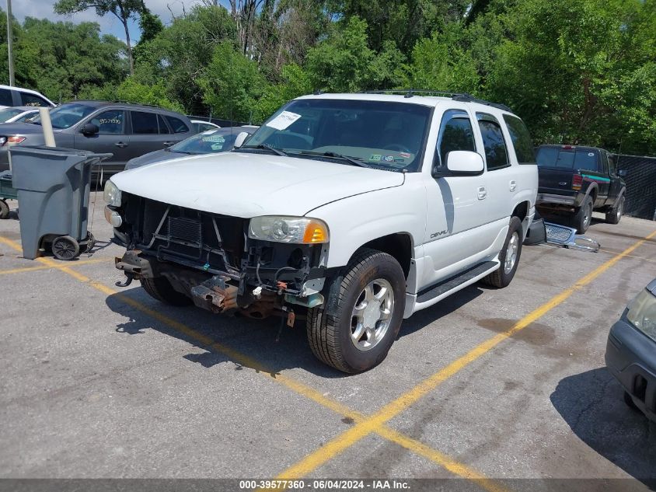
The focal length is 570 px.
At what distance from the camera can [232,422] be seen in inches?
135

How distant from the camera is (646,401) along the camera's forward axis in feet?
10.3

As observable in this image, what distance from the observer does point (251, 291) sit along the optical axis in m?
3.68

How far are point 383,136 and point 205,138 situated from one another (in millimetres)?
6450

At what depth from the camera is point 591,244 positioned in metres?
10.3

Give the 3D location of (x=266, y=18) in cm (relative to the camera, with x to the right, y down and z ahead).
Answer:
(-395, -1455, 3632)

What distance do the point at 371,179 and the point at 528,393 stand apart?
197 cm

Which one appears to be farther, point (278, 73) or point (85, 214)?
point (278, 73)

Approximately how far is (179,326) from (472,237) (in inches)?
109

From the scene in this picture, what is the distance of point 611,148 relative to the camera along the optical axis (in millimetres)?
21055

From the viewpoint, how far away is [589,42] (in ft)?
52.6

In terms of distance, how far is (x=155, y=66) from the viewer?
37820 millimetres

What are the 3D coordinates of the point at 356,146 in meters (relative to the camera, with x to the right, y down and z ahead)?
(0.24, -0.83, 4.73)

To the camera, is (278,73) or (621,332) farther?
(278,73)

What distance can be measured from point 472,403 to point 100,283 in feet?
13.0

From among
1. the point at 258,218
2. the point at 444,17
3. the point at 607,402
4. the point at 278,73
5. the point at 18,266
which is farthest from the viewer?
the point at 278,73

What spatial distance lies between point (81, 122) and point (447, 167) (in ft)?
29.2

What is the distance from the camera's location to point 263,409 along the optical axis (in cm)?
362

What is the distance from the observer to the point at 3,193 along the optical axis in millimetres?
7952

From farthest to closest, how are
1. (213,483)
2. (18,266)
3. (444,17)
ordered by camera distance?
1. (444,17)
2. (18,266)
3. (213,483)

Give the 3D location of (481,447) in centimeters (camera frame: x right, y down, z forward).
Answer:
(93, 121, 343)

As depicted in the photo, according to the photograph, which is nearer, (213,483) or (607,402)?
(213,483)

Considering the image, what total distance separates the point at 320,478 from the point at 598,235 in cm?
1128
